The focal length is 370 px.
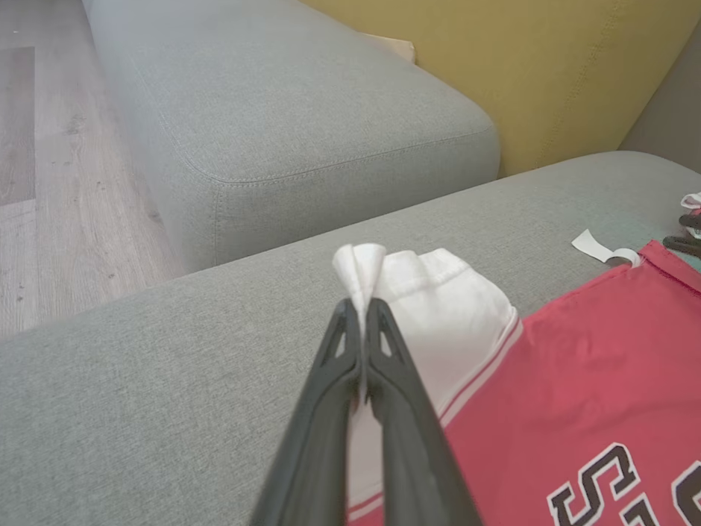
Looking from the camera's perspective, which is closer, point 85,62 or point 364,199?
point 364,199

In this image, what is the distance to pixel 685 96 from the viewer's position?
67.7 centimetres

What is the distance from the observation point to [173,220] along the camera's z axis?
523 millimetres

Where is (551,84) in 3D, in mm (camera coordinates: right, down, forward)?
(343, -305, 615)

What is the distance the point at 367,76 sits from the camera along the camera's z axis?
65.0cm

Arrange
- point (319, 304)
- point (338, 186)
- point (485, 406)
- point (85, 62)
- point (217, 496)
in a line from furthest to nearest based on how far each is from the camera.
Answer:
point (85, 62) > point (338, 186) > point (319, 304) > point (485, 406) > point (217, 496)

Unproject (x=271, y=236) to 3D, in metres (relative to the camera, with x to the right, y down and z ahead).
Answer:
(-0.102, -0.033, 0.477)

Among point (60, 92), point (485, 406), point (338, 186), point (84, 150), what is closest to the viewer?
point (485, 406)

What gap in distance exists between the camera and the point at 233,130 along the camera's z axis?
19.27 inches

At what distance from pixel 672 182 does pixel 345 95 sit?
1.620 feet

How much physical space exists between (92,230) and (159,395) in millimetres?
783

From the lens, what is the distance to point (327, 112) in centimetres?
54.1

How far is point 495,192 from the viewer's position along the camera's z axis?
43.4cm

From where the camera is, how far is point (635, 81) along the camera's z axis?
2.079ft

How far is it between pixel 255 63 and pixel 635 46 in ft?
2.043

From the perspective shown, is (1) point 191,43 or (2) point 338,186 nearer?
(2) point 338,186

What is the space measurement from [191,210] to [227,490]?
37.2 cm

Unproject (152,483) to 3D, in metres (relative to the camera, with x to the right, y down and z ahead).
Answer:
(-0.100, 0.111, 0.178)

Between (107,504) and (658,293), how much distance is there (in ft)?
1.338

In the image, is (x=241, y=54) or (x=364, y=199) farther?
(x=241, y=54)

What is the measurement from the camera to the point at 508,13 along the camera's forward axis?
63.8 cm

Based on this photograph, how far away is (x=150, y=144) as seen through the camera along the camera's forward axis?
55.5 centimetres

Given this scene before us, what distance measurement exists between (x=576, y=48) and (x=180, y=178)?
63.0cm
